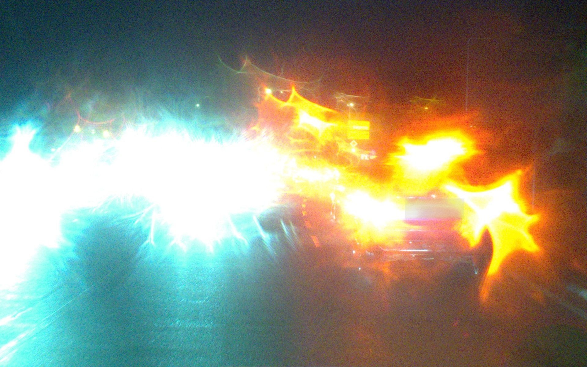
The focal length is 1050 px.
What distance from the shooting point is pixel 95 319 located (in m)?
10.4

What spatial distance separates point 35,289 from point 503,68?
21425 millimetres

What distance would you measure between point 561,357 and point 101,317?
15.2ft

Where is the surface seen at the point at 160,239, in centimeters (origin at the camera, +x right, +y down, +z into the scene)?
(-256, 116, 2052)

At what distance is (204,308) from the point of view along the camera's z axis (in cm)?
1122

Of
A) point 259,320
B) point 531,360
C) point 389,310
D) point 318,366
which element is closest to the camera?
point 318,366

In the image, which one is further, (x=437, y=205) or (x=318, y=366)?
(x=437, y=205)

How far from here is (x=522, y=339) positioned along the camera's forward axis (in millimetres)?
9269

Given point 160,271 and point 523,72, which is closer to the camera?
point 160,271

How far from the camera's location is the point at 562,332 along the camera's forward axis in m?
9.70

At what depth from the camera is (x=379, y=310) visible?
500 inches

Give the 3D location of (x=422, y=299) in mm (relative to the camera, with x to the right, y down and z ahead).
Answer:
(1553, 1415, 12417)

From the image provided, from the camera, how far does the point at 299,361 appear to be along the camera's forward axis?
815 cm

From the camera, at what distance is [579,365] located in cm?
826

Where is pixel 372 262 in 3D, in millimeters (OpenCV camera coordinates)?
(984, 1007, 12768)

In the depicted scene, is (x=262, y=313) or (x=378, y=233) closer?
(x=262, y=313)

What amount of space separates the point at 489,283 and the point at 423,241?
95 cm

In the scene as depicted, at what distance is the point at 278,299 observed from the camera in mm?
12139

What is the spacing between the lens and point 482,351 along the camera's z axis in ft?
28.9

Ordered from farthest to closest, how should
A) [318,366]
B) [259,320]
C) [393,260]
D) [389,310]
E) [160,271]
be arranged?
[160,271], [393,260], [389,310], [259,320], [318,366]

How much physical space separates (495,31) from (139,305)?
22.1 meters

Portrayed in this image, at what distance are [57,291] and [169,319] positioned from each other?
2856 millimetres

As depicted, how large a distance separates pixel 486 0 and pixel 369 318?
2215 cm
